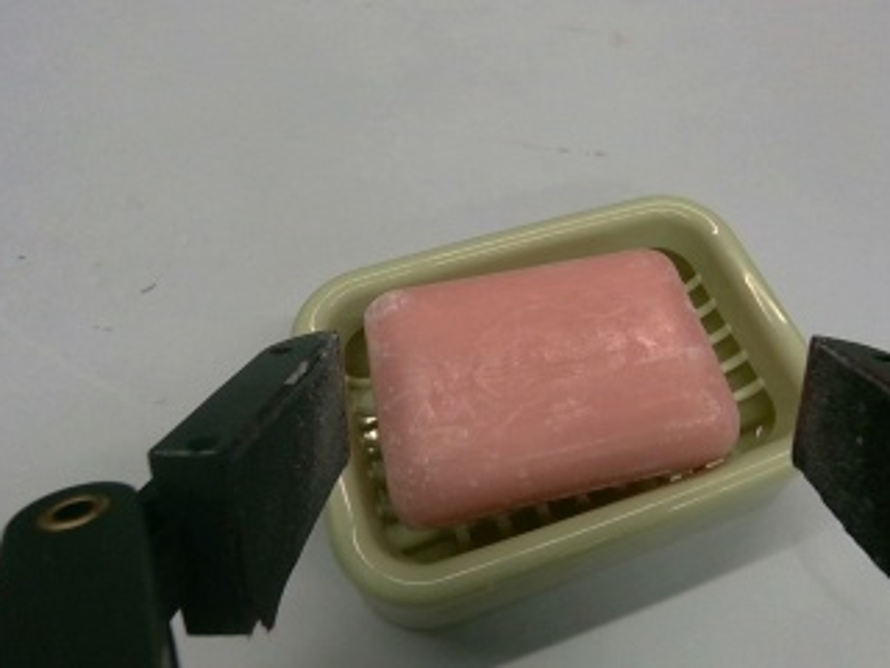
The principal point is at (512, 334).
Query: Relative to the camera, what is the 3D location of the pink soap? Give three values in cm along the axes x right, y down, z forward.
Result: (0.8, 1.1, 12.7)
